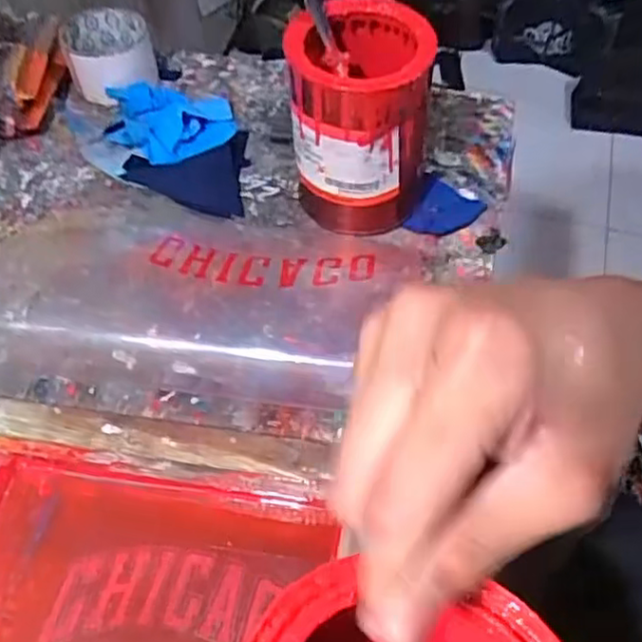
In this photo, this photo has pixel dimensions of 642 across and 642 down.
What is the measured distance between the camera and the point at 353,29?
0.59 metres

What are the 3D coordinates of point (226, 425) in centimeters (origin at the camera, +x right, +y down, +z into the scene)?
(-6.8, 8.3, 50.3)

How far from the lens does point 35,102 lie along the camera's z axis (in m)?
0.69

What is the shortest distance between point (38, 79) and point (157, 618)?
0.53 meters

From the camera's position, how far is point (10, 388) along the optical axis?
20.72 inches

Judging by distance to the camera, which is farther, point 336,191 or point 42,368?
point 336,191

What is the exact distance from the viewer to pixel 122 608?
1.353ft

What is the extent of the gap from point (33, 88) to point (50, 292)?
22.8cm

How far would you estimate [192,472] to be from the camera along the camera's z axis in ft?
1.46

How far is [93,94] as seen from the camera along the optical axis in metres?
0.74

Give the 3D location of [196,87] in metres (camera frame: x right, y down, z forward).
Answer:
(-0.120, -0.220, 0.755)

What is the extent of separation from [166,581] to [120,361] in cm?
18.1

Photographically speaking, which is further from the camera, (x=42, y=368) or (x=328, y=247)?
(x=328, y=247)

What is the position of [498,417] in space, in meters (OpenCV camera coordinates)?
(0.042, 0.024, 0.154)

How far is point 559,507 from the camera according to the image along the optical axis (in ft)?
0.55

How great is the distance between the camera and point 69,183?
666 millimetres

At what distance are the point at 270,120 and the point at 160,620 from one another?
0.49m

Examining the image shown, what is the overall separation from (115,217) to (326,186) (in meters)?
0.19

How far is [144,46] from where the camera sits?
75.1 cm

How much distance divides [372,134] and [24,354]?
12.18 inches
